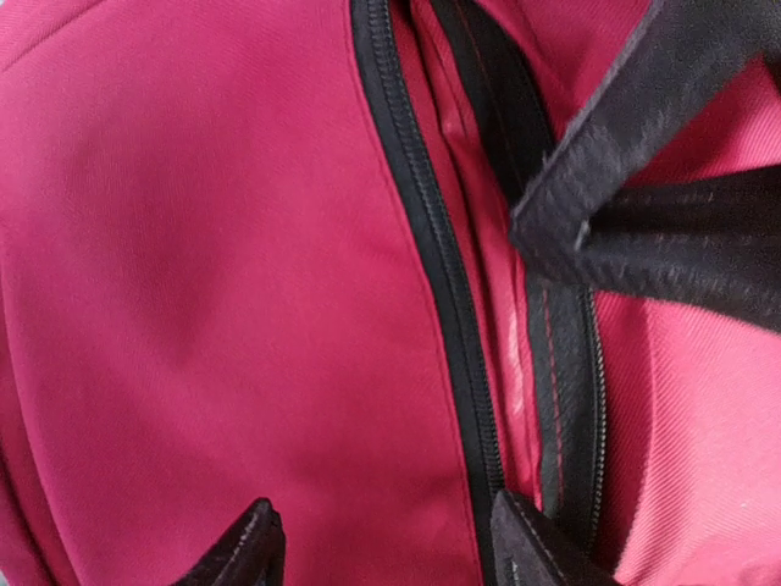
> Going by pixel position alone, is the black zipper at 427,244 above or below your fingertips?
Above.
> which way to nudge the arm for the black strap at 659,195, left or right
right
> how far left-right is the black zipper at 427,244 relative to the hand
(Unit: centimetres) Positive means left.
-0.8
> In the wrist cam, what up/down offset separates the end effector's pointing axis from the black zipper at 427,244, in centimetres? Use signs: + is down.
-5.9
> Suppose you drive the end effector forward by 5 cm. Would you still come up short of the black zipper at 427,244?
Nope.
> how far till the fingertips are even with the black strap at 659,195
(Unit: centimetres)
0.8
